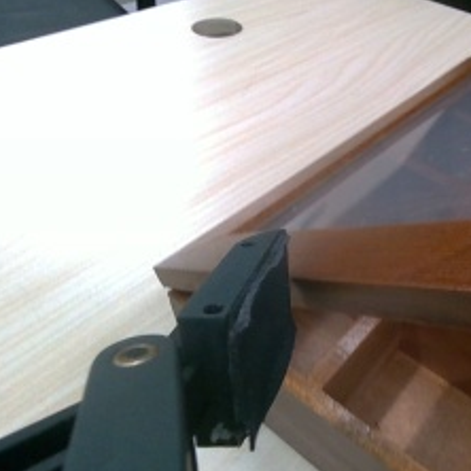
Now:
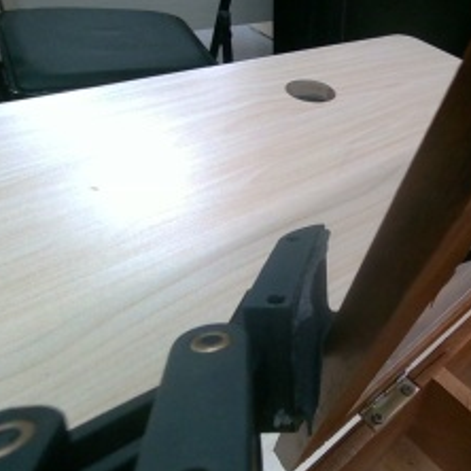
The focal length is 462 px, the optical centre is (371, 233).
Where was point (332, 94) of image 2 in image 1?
[238, 28]
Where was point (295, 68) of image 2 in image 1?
[203, 9]
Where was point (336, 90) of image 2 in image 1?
[243, 24]
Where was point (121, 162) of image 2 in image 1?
[30, 109]
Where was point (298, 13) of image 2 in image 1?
out of view
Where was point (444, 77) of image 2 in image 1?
out of view
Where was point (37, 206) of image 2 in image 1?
out of view
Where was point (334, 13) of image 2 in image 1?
out of view
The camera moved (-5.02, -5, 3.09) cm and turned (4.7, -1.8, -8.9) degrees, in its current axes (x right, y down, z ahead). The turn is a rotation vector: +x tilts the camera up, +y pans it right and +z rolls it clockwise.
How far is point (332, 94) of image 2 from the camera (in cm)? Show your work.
In image 1: (238, 28)
Lens distortion: small
Corrected for the turn = (238, 28) rotated by (-4.7, 1.8, 8.9) degrees = (287, 57)
Parallax in x = 287 - 332 = -45 px
Pixels from centre = 287 - 371 = -84 px
Depth = (focal length * move right - pixels from centre * move ahead) / parallax = (462 * (-5.02) - (-84) * 3.09) / (-45) = (-2319.24 - (-259.56)) / (-45) = -2059.68 / (-45) = 45.8 cm
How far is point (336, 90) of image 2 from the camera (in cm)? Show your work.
In image 1: (243, 24)
Lens distortion: small
Corrected for the turn = (243, 24) rotated by (-4.7, 1.8, 8.9) degrees = (292, 54)
Parallax in x = 292 - 336 = -44 px
Pixels from centre = 292 - 371 = -79 px
Depth = (focal length * move right - pixels from centre * move ahead) / parallax = (462 * (-5.02) - (-79) * 3.09) / (-44) = (-2319.24 - (-244.11)) / (-44) = -2075.13 / (-44) = 47.2 cm
